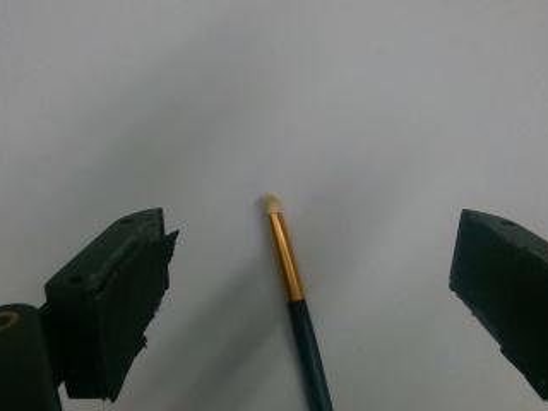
Give me the direct distance from pixel [415, 363] to pixel [372, 336]. Give it in centimetres. No need to be exact. A string stretched from pixel [415, 363] to pixel [372, 336] would measure 2 cm.
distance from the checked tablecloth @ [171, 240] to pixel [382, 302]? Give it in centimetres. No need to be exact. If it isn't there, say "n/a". n/a
Find the depth of pixel [237, 196]. Give it in centimetres. No need to be exact. The estimated depth of pixel [237, 196] from the camera is 15 cm.
Is pixel [530, 98] nearer the camera than the thin paintbrush is? If it isn't there, say "n/a". no
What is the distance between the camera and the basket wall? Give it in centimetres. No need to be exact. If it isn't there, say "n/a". n/a
